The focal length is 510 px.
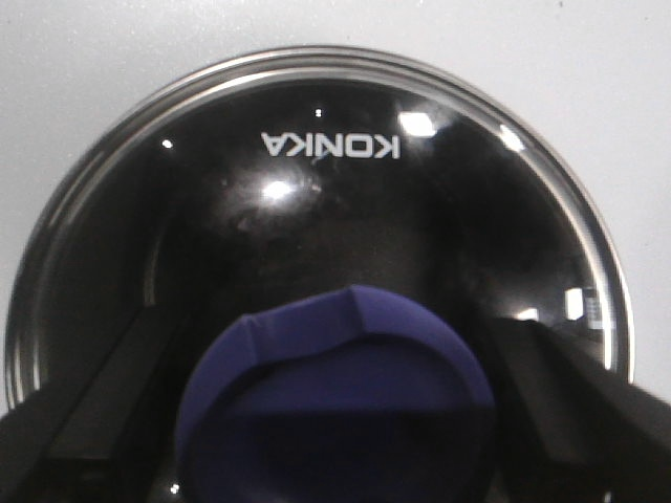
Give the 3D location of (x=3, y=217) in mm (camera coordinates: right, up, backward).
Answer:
(-145, 5, -226)

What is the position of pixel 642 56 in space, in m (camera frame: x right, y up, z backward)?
(0.139, 0.078, -0.235)

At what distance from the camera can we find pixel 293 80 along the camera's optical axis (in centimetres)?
13.8

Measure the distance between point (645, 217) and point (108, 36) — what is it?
0.25m

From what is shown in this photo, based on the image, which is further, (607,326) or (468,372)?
(607,326)

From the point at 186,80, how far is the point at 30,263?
0.221 ft

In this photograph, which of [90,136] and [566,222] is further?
[90,136]

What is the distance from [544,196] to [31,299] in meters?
0.15

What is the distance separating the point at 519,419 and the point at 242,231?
89 mm

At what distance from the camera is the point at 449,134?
5.61 inches

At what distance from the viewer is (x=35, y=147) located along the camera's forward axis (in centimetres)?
22.4

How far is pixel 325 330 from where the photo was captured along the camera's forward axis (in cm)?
9.0

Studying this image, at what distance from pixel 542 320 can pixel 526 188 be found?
0.04 meters

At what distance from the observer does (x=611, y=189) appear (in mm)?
238

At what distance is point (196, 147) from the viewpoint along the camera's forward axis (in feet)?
0.47

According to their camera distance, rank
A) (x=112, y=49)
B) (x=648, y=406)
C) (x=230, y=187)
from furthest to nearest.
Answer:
(x=112, y=49) > (x=230, y=187) > (x=648, y=406)

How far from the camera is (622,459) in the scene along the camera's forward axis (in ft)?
0.24

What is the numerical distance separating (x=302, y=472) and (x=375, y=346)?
2.8 cm

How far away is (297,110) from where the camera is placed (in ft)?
0.46

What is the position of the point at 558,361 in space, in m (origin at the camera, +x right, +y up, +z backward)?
(0.039, -0.023, -0.090)

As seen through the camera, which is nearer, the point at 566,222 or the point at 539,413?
the point at 539,413

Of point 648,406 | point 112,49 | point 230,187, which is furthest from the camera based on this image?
point 112,49

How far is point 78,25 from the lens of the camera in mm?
221
